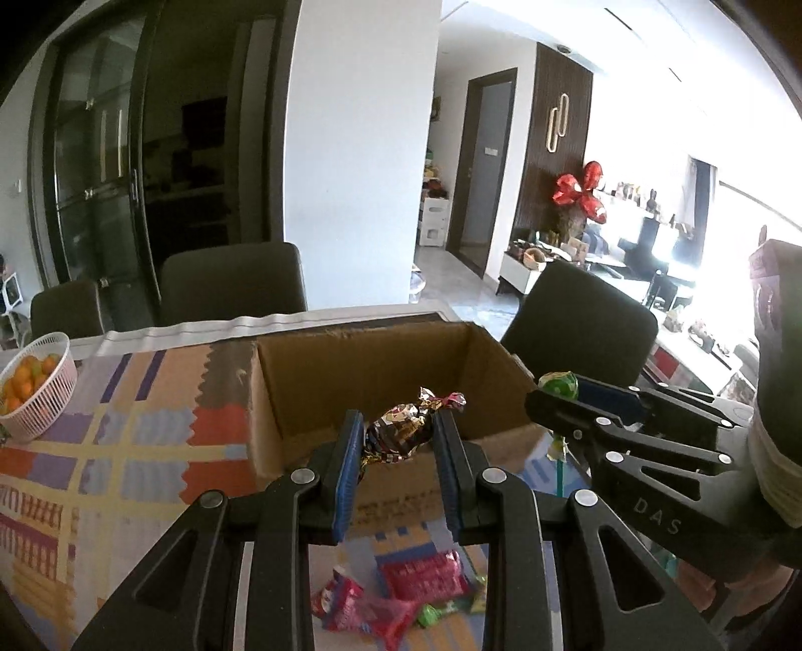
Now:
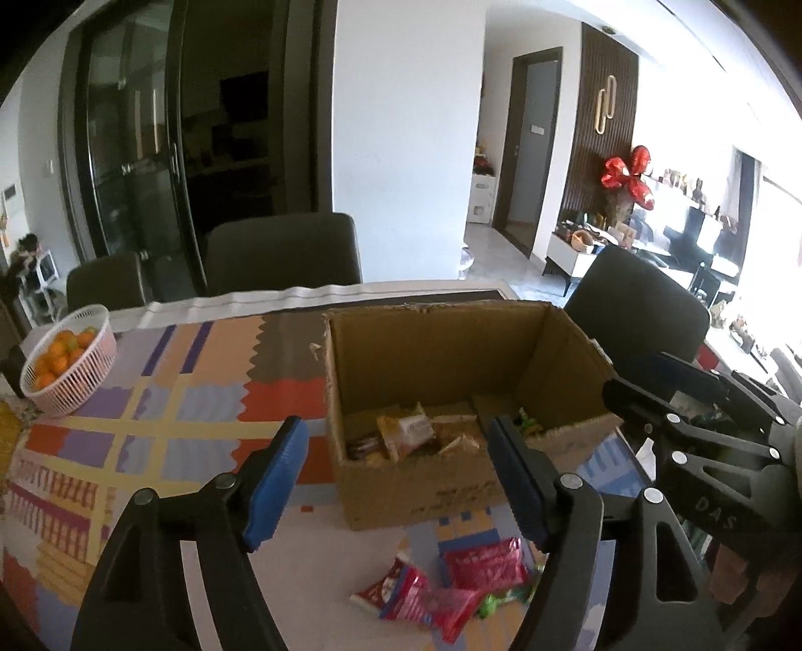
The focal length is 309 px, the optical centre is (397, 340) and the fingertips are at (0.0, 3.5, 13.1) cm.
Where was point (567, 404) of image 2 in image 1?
[495, 418]
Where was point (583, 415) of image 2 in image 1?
[507, 425]
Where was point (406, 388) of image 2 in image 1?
[338, 411]
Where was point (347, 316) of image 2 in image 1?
[274, 344]
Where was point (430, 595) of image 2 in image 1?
[367, 605]
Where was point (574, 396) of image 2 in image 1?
[499, 408]
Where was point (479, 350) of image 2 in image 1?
[405, 372]
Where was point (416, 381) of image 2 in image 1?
[347, 403]
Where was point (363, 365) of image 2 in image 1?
[293, 391]
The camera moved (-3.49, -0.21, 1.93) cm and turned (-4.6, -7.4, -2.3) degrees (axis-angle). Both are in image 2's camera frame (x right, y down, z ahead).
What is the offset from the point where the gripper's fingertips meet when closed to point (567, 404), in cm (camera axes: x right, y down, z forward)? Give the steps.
Match in image 1: (495, 418)
Lens distortion: too large to triangulate
Estimated depth ~ 27.8 cm
Right of the camera ~ 17.5 cm
Down from the camera ~ 6.6 cm
From the fingertips = (right, down, depth) - fingertips = (17.5, 6.6, 27.8) - (0.0, 3.5, 13.1) = (17.5, 3.1, 14.7) cm
Between the fingers? no
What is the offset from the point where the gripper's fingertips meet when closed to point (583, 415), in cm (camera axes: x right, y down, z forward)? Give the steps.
Match in image 1: (507, 425)
Lens distortion: too large to triangulate
Estimated depth ~ 25.5 cm
Right of the camera ~ 18.1 cm
Down from the camera ~ 7.3 cm
From the fingertips = (right, down, depth) - fingertips = (18.1, 7.3, 25.5) - (0.0, 3.5, 13.1) = (18.1, 3.8, 12.4) cm
Between the fingers? no
